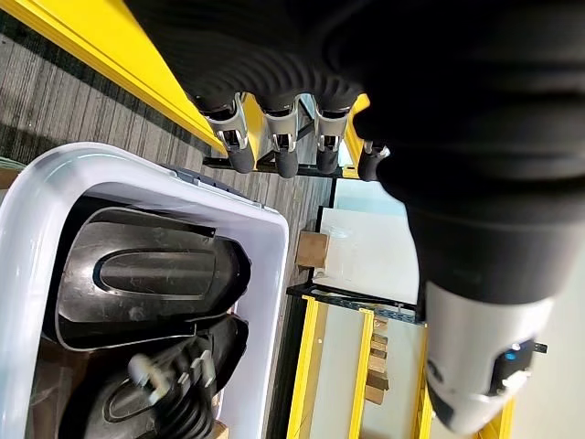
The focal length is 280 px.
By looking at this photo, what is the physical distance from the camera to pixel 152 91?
50.4 cm

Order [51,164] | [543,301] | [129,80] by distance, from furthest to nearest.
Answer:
[129,80], [51,164], [543,301]

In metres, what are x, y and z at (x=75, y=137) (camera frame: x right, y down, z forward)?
(-0.448, -0.198, 0.575)

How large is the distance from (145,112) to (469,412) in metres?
0.82

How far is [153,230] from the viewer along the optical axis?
32.0 cm

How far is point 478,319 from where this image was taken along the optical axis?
6.1 cm

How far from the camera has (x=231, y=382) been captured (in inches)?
20.57

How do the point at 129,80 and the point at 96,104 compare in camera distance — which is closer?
the point at 129,80

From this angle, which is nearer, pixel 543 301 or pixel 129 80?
pixel 543 301

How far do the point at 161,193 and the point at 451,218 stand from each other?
22.3 cm

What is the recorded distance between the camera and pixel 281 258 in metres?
0.49

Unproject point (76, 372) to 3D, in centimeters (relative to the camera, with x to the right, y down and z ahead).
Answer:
(-22.2, 13.6, 28.6)

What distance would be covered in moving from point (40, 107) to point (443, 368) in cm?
72.8

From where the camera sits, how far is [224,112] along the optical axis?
4.85 inches

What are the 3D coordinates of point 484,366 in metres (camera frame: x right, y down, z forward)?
(0.042, 0.029, 0.064)

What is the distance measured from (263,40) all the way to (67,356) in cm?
35.6

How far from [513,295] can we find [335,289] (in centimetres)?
165.1

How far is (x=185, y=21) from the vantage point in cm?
6.3

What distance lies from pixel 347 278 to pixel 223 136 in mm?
1594

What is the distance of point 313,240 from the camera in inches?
63.01

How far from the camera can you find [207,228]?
1.310ft

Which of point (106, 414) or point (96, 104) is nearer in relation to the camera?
point (106, 414)

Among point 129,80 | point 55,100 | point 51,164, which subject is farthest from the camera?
point 55,100
